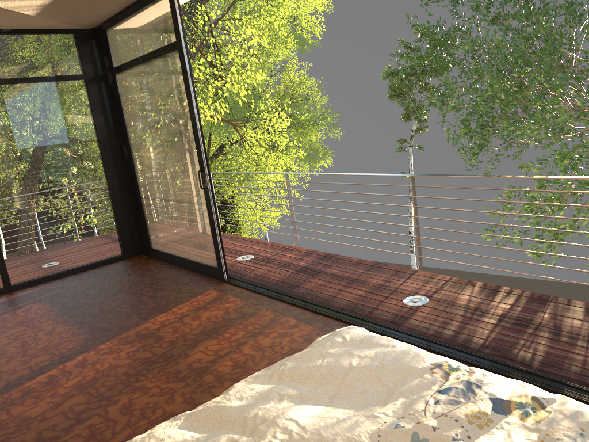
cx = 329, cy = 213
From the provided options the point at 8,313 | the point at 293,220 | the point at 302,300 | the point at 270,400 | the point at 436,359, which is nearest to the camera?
the point at 270,400

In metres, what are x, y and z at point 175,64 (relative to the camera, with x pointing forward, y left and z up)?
(4.23, 1.29, 1.23)

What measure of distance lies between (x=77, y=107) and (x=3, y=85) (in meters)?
0.67

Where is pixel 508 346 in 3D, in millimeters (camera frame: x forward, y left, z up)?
(2712, -949, -708)

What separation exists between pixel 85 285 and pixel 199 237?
4.26 feet

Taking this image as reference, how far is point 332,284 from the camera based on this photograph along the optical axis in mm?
4020

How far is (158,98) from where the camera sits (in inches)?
182

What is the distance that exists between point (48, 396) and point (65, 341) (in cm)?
82

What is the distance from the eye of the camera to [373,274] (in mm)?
4120

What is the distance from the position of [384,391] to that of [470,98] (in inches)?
311

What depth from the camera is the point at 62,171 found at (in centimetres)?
526

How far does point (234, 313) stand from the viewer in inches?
145

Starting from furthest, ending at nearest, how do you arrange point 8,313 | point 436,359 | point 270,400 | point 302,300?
point 8,313 → point 302,300 → point 436,359 → point 270,400

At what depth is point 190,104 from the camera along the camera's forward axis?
417 cm

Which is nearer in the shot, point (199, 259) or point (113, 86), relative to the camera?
point (199, 259)

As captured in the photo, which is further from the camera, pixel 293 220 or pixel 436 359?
pixel 293 220

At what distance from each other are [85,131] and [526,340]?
4.76m

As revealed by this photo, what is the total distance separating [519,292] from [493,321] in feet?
1.58

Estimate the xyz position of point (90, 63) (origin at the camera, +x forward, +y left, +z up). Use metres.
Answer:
(5.35, 2.53, 1.58)

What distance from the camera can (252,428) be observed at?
1.28 metres

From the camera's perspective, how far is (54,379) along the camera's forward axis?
9.95 feet

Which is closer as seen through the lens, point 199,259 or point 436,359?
point 436,359

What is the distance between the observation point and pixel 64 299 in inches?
180
